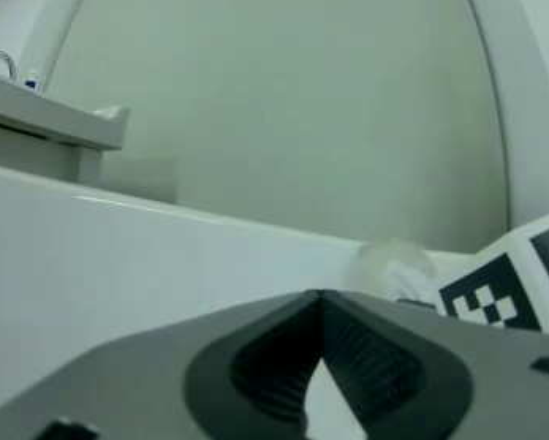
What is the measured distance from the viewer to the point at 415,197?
1.424 ft

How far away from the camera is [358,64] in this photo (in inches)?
17.32

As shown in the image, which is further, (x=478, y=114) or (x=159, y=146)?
(x=159, y=146)

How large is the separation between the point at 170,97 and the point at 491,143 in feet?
2.623

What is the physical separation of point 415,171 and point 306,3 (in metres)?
0.518

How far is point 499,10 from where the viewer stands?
0.259 meters

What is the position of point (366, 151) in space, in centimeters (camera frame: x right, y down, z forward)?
(18.8, -14.0, 45.1)

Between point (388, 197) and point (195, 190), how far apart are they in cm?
42.1

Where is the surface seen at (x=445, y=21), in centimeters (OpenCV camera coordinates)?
(42.1, -50.1, 37.1)

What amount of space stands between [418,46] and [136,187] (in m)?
0.781

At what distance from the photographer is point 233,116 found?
0.514 metres

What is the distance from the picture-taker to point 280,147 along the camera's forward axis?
0.492 m

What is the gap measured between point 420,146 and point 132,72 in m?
0.814

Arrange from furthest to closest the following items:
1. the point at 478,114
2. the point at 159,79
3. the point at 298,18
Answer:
the point at 159,79, the point at 298,18, the point at 478,114

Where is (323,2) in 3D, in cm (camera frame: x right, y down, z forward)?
(10.2, -55.8, 45.0)

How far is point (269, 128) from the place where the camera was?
49.5 cm

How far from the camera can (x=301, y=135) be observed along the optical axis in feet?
1.575

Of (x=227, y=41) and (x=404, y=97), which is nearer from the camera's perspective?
(x=404, y=97)

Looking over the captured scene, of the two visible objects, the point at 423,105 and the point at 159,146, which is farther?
the point at 159,146

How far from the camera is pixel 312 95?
0.469 meters

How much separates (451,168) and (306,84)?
0.376m

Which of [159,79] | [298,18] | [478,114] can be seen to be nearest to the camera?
[478,114]

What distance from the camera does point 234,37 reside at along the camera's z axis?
0.511 m
